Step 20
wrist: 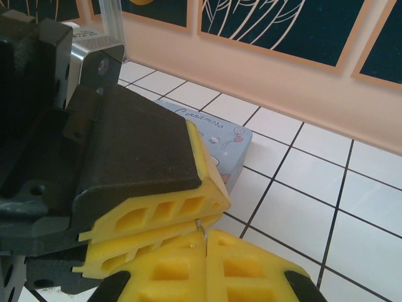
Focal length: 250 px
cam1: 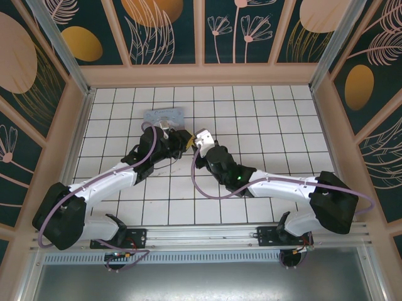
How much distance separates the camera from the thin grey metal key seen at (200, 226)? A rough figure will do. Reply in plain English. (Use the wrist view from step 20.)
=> That's 11 cm.
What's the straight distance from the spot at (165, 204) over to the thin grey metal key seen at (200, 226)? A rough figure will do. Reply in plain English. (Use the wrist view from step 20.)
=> Estimated: 3 cm.
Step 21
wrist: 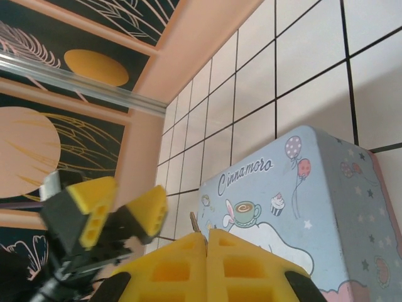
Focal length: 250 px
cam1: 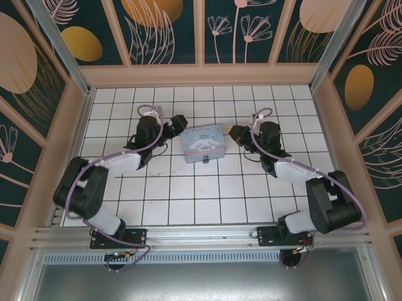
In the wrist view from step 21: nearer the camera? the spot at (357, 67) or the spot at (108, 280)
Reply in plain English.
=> It's the spot at (108, 280).
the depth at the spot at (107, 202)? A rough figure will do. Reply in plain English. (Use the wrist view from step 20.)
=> It's 7 cm away.
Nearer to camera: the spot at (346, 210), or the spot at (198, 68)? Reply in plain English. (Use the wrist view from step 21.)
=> Pretty sure it's the spot at (346, 210).
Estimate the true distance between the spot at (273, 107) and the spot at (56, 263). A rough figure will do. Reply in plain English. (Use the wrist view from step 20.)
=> ~58 cm
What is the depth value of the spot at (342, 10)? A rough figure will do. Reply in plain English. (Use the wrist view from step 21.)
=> That's 26 cm.
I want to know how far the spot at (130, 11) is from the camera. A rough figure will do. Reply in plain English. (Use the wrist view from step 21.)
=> About 51 cm from the camera.
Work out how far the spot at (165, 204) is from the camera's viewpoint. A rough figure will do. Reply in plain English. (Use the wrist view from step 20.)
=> Approximately 9 cm.
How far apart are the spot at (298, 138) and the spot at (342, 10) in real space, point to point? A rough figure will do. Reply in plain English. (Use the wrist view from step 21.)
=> Roughly 19 cm.
